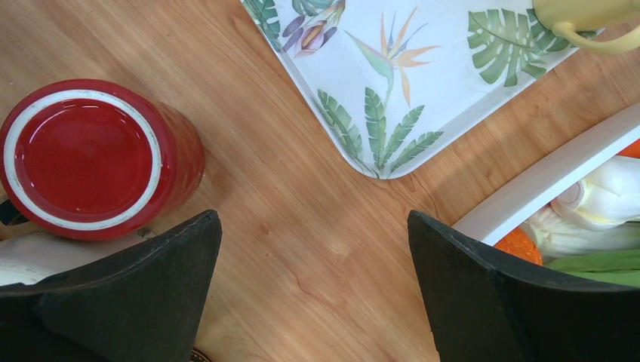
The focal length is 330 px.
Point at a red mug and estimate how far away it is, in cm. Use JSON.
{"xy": [103, 151], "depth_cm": 16.0}
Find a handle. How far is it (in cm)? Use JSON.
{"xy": [623, 44], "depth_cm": 21.6}
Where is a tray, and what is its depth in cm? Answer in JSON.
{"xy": [405, 68], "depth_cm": 27.1}
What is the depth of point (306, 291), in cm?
27.4
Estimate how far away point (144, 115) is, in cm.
16.2
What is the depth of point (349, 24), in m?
0.259
